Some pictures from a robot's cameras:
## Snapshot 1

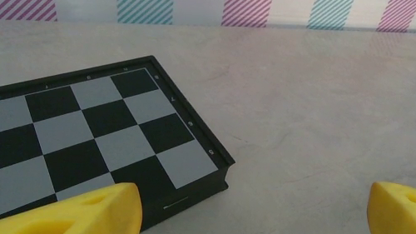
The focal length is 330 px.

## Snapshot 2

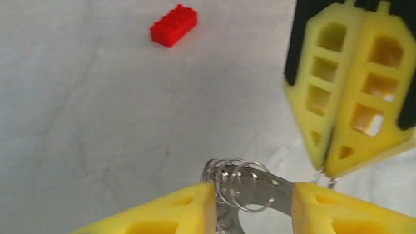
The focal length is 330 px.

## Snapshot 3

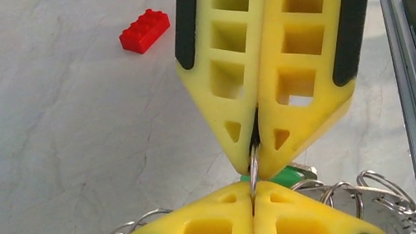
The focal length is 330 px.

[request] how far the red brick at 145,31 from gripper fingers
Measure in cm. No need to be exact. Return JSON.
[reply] {"result_cm": 35}
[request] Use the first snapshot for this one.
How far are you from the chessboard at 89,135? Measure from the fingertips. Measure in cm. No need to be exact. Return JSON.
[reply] {"result_cm": 24}
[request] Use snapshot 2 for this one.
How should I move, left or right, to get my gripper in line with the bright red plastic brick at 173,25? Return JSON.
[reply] {"result": "left"}
